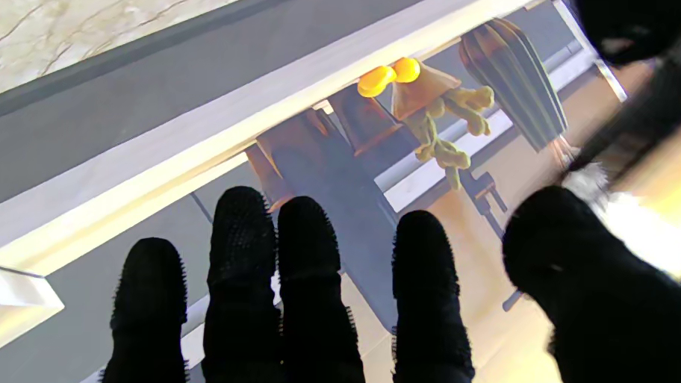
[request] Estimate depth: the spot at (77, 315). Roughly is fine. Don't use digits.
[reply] thirty-one centimetres
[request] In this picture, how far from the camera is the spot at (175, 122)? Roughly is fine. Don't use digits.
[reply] thirty-nine centimetres
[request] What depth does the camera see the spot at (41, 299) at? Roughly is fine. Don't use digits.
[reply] thirty-one centimetres
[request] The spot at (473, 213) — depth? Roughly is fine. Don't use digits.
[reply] fifty centimetres
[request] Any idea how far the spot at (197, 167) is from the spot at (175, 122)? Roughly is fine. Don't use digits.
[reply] five centimetres
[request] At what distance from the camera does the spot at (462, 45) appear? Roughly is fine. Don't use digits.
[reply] fifty-six centimetres
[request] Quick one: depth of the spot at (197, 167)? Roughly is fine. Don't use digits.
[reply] thirty-eight centimetres
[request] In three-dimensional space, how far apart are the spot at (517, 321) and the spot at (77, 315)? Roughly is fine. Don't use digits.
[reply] forty-six centimetres
